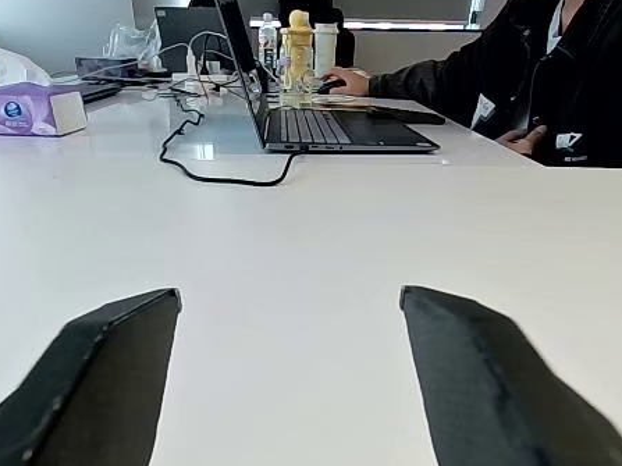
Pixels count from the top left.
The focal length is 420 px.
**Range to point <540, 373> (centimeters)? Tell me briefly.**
That's 6.1 cm.

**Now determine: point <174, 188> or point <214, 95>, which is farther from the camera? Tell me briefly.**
Point <214, 95>.

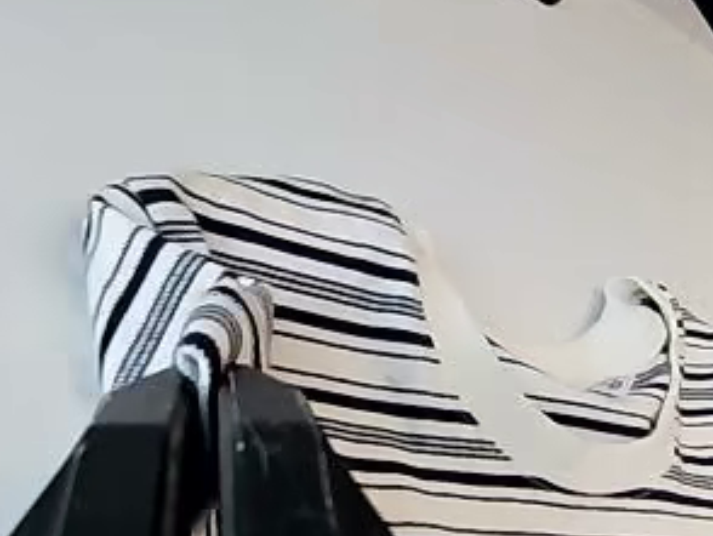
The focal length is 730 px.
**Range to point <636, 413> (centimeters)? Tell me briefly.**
That's 25.6 cm.

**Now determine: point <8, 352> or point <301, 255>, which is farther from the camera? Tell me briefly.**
Point <301, 255>.

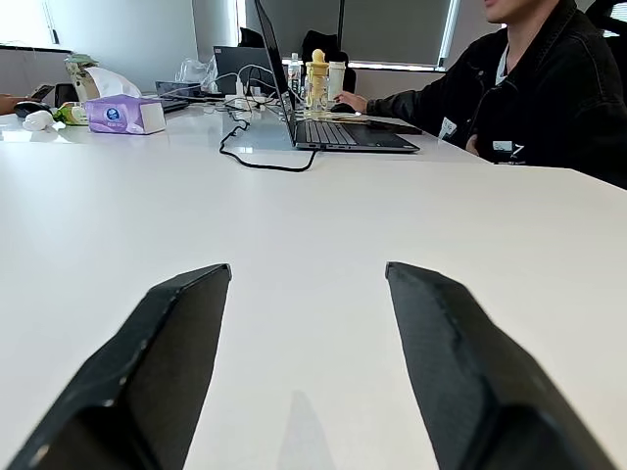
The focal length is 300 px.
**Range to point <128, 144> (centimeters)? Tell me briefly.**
That's 54.8 cm.

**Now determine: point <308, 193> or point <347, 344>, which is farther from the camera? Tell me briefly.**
Point <308, 193>.

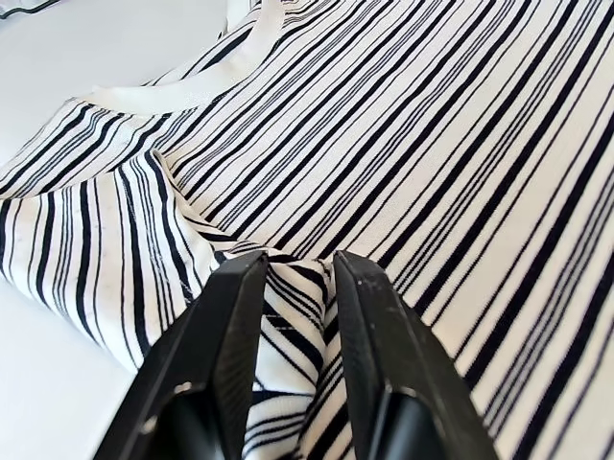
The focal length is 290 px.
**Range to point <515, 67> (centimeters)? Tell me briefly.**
That's 13.8 cm.

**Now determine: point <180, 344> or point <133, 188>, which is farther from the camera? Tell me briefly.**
Point <133, 188>.

